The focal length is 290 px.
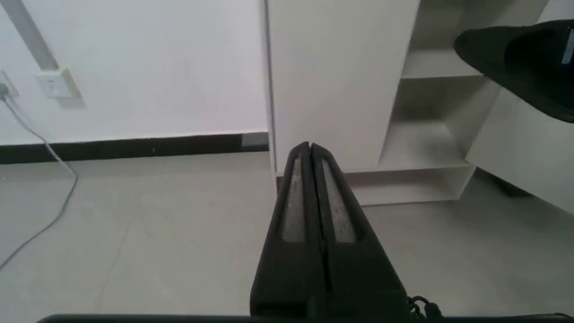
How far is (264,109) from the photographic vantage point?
31.06 inches

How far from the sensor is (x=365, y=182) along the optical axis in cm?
73.6

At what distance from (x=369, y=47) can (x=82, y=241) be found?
70.7 centimetres

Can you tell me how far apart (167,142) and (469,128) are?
746 millimetres

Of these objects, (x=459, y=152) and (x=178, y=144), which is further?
(x=178, y=144)

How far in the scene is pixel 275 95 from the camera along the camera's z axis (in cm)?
50.2

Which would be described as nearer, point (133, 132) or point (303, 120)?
point (303, 120)

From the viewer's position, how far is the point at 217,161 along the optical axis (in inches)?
32.54

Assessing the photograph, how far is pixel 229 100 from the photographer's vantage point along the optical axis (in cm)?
76.3

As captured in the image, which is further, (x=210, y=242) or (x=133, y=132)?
(x=133, y=132)

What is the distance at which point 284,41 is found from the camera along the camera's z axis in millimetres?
446

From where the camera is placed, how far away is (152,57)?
0.684 m

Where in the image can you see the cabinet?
(341, 81)

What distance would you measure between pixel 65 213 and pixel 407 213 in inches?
32.18

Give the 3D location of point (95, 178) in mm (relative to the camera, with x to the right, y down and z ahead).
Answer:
(-505, 32, 788)

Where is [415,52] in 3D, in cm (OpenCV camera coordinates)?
(27.6, -23.8, 61.3)

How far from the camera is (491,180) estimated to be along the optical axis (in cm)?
76.9

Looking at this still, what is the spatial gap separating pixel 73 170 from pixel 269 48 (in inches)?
27.27
